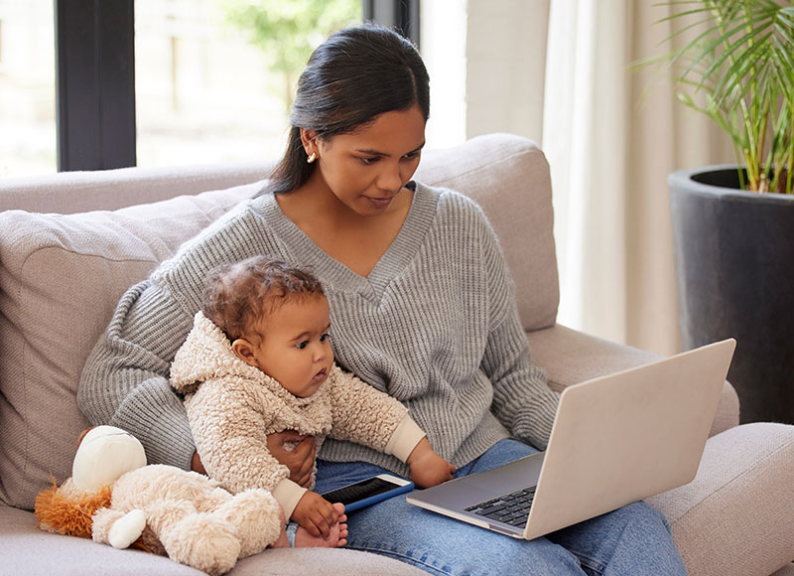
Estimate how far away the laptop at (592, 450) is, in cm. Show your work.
Edge pixels: (408, 499), (724, 386)
Real size ≈ 36.7 cm
Size in the image = √((724 - 408)² + (499 - 386)²) = 336 px
Focal length ≈ 2160 px
Depth = focal length × real size / size in the image = 2160 × 36.7 / 336 = 235.9 cm
